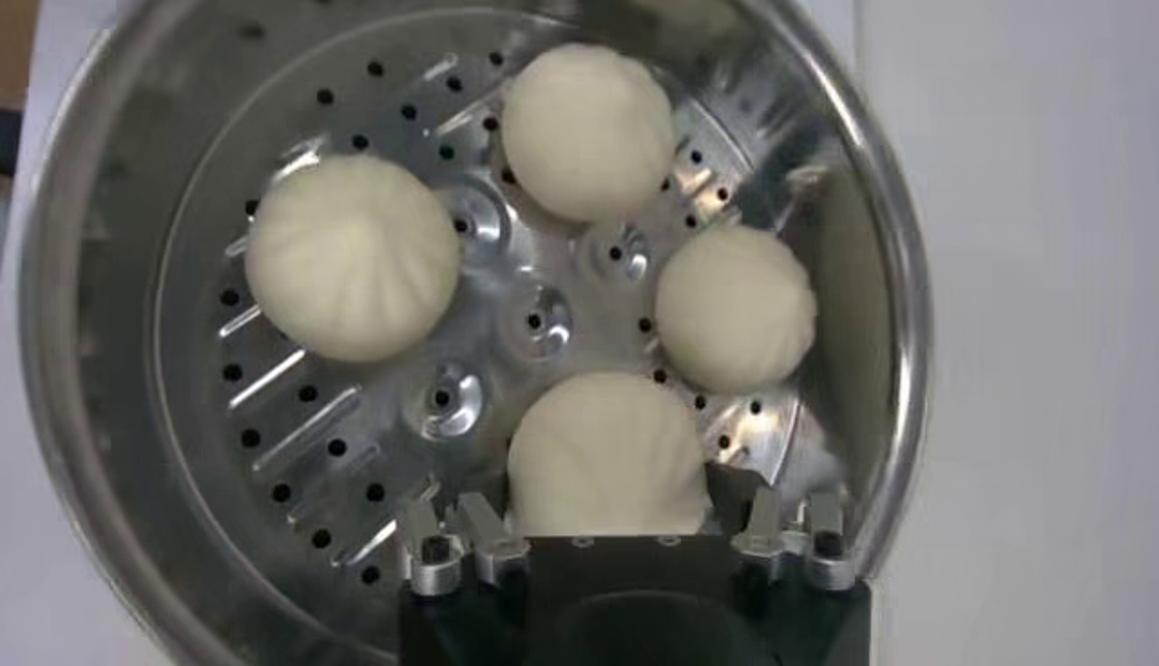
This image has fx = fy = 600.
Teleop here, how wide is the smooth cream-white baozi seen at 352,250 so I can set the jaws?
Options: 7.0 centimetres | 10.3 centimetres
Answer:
7.0 centimetres
